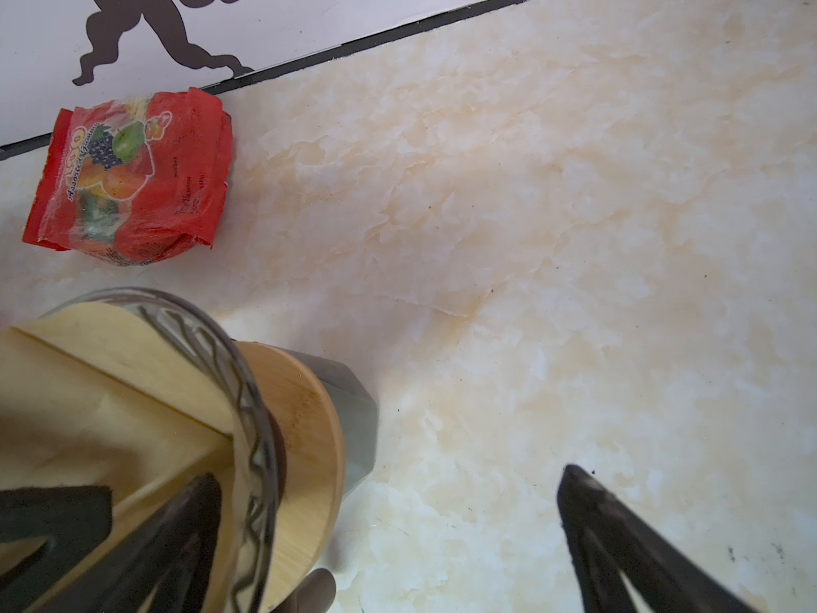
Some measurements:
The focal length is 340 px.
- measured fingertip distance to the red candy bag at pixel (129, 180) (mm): 326
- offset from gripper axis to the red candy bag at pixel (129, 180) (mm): left 216; up 34
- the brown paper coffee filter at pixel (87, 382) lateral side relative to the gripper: left
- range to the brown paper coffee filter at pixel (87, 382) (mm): 110
